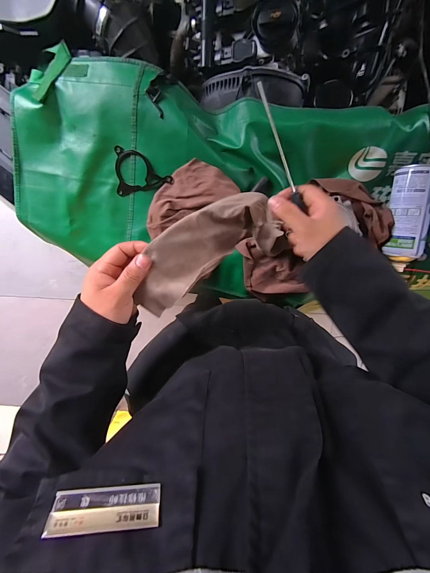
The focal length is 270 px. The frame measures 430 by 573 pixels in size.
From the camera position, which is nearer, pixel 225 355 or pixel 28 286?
pixel 225 355

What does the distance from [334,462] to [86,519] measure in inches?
7.05

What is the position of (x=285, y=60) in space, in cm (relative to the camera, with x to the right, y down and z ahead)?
(13.8, -44.1, 52.1)

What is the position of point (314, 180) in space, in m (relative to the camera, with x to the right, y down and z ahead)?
(0.191, -0.204, 0.522)

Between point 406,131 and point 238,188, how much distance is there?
1.001ft

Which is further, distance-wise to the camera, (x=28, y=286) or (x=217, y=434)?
(x=28, y=286)

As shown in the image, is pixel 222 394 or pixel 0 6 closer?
pixel 222 394

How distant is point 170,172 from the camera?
50.8cm

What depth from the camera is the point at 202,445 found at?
0.224 meters

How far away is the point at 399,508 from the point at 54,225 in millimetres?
635

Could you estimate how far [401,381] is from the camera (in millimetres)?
311

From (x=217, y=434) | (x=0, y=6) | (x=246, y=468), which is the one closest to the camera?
(x=246, y=468)

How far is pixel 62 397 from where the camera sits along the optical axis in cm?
29.1

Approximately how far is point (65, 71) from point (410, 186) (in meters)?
0.636

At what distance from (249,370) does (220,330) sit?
14.8cm

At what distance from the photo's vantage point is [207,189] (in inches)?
19.71

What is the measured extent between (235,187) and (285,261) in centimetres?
17.2

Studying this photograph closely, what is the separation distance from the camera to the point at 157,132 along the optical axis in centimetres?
47.5

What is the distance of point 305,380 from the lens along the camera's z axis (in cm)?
28.2

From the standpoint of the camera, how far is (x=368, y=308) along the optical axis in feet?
1.028

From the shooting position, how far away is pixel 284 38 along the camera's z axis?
1.643 ft

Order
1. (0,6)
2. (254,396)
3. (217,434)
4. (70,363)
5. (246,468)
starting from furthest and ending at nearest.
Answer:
1. (0,6)
2. (70,363)
3. (254,396)
4. (217,434)
5. (246,468)

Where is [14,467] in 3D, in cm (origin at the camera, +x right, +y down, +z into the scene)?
(-21.7, 19.5, 29.8)
